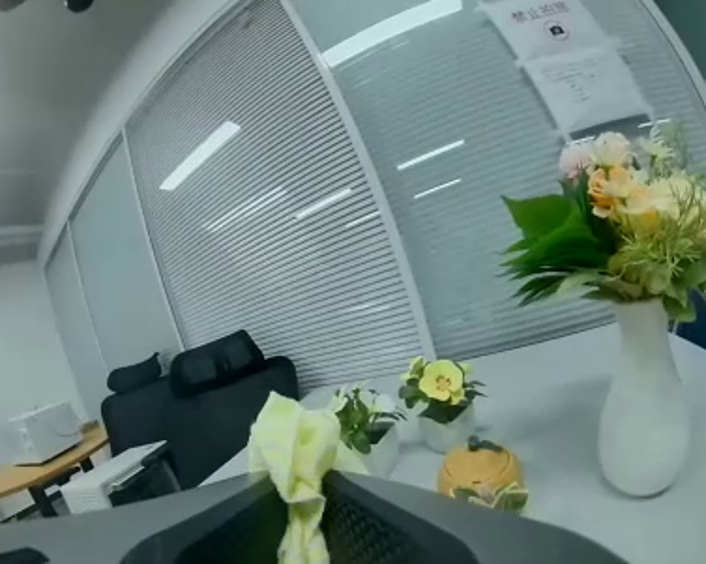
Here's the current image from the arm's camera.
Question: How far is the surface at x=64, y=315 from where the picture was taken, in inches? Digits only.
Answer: 71.8

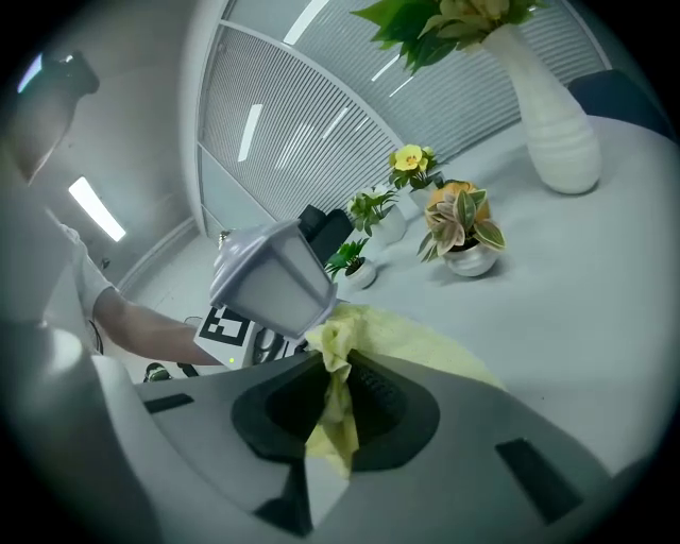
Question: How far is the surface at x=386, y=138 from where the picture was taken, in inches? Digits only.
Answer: 22.8

